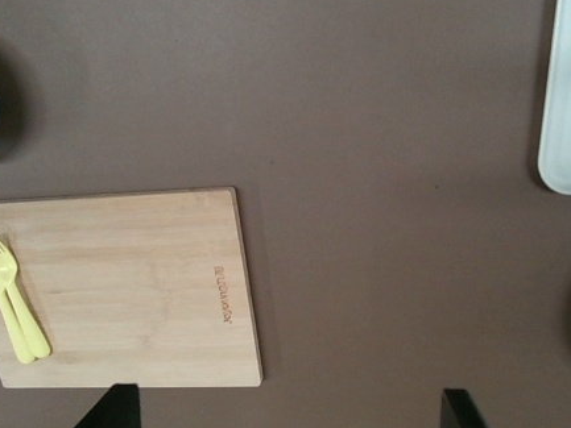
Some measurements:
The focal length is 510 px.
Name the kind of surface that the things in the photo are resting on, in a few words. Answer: A plain grey-brown surface
Report the depth value at the surface at (x=244, y=78). Answer: approximately 501 millimeters
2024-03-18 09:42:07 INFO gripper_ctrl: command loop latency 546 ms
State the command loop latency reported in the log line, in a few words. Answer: 546 ms
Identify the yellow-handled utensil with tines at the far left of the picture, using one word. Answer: Fork
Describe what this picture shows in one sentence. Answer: A light wooden cutting board with yellow utensils lying on it sits on a grey-brown surface, with part of a white object at the upper right and dark gripper tips at the bottom edge.
